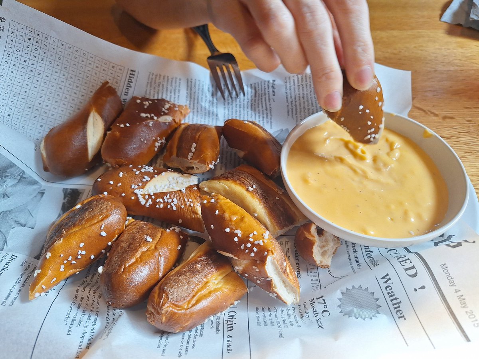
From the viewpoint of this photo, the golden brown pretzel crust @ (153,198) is 36.0 cm away.
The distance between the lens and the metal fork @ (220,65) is 43.6 cm.
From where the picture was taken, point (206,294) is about 30.9 cm away.
